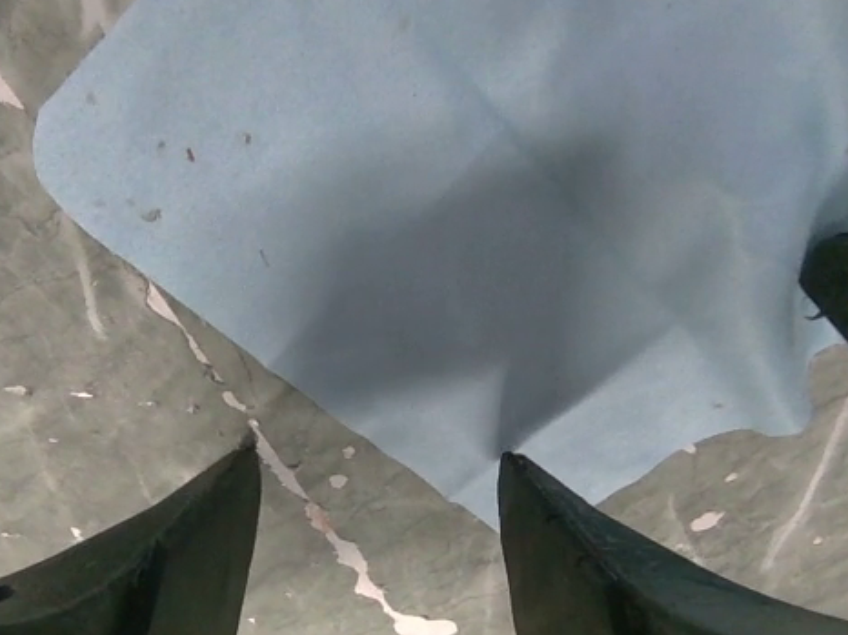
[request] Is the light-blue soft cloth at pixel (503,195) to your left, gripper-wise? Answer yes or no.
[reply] No.
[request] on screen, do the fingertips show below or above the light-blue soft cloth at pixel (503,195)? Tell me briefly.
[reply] The fingertips appear below the light-blue soft cloth at pixel (503,195) in the picture.
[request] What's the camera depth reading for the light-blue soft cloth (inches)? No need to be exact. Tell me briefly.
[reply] 5 inches.
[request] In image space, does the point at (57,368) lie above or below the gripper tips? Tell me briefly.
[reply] The point at (57,368) appears above the gripper tips in the 2D image.
